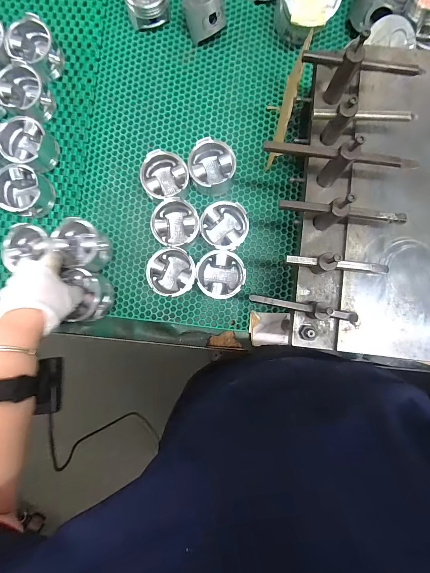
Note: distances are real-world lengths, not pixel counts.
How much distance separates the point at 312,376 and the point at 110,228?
16.01 inches

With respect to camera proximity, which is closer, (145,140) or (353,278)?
(353,278)

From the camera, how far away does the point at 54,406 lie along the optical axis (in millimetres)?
360

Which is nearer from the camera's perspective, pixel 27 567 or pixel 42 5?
pixel 27 567

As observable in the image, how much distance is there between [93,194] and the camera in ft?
1.618

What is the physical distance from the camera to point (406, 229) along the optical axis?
36.3cm

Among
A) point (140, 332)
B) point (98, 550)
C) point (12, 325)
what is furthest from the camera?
point (140, 332)

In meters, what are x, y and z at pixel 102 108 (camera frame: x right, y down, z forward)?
(-0.208, -0.329, 0.500)

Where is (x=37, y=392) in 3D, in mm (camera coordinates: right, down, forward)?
(-221, 132, 341)

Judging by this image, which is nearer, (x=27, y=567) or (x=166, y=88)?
(x=27, y=567)

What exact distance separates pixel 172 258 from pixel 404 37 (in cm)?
49.7

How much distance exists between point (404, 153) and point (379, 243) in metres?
0.136

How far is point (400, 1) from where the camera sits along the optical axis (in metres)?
0.437

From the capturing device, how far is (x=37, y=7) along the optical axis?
515mm

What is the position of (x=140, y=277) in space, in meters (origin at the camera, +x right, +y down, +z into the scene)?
(-0.132, -0.017, 0.484)

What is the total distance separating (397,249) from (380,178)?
0.097 m

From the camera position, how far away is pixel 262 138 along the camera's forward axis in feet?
1.645

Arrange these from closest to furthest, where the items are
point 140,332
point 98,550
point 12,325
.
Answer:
point 98,550 → point 12,325 → point 140,332

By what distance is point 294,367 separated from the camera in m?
0.302

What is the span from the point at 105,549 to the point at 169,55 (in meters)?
0.683

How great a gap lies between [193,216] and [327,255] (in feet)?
0.723

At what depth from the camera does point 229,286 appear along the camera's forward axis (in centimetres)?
47.0

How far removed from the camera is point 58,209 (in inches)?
19.24
